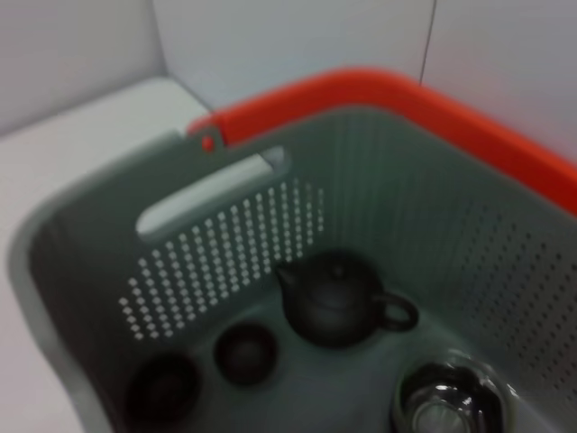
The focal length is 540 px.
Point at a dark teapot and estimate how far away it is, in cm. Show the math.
Position in the image: (335, 299)
Opposite edges: (336, 250), (358, 342)
Apparent size = √((358 - 336)² + (342 - 250)²) = 95 px
Actual size ≈ 7.6 cm
Depth = focal length · actual size / apparent size = 540 · 7.6 / 95 = 43.2 cm
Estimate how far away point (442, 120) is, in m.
0.344
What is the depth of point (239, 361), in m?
0.420
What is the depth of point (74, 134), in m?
0.634
